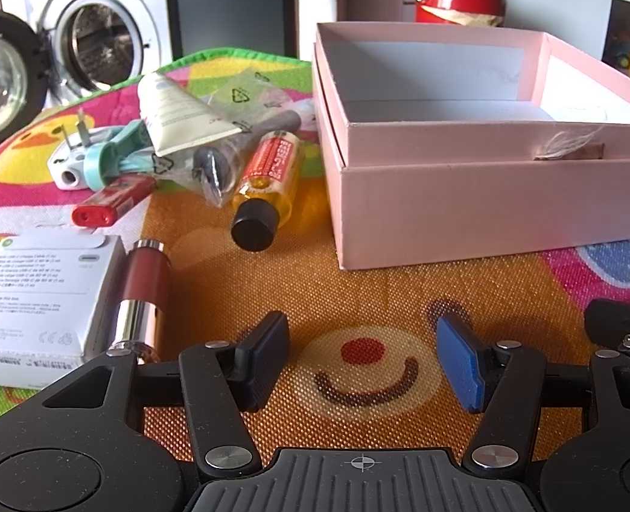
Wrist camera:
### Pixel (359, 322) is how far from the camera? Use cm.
Close to 17.6 cm.

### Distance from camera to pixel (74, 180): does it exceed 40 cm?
No.

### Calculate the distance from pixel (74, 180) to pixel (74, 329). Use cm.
Best guess: 14.5 cm.

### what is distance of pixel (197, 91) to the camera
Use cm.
Pixel (197, 91) sits about 38.1 cm away.

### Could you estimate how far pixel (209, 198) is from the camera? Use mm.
The depth is 231 mm.

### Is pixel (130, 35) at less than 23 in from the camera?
No.

